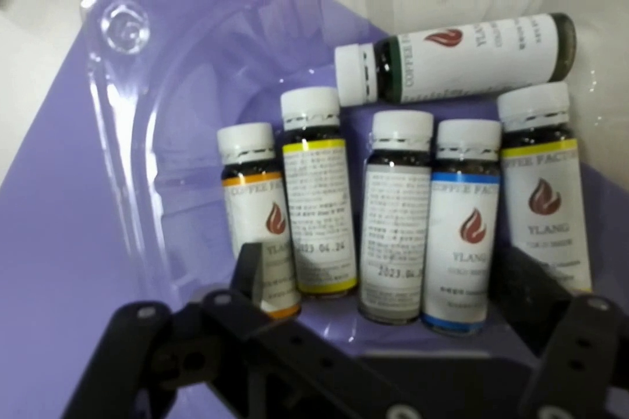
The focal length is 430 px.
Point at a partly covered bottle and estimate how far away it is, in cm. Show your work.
Pixel: (499, 56)
Endpoints: (337, 78), (575, 45)
Apparent size = √((575 − 337)² + (78 − 45)²) = 240 px
Actual size ≈ 8.0 cm
Depth = focal length × actual size / apparent size = 430 × 8.0 / 240 = 14.3 cm
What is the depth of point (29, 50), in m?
0.192
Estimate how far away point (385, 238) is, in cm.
16.1
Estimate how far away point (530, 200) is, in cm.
14.9
